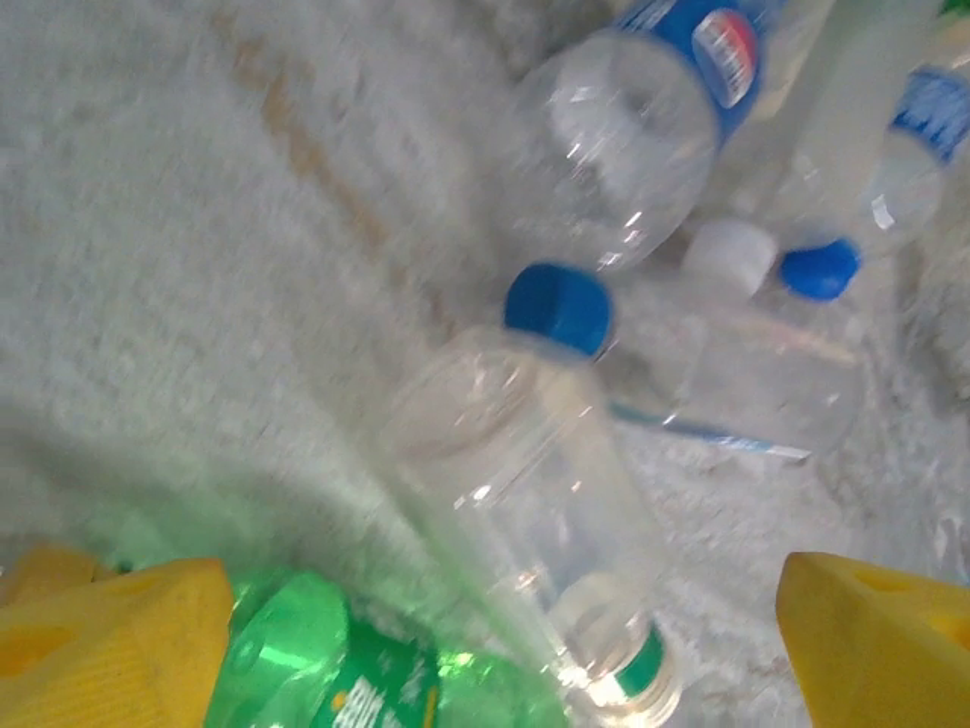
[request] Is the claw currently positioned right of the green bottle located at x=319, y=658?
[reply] Yes.
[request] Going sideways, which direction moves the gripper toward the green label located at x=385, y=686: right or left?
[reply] Left.
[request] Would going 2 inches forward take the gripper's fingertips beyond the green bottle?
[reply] Yes.
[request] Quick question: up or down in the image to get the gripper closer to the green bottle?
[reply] Down.
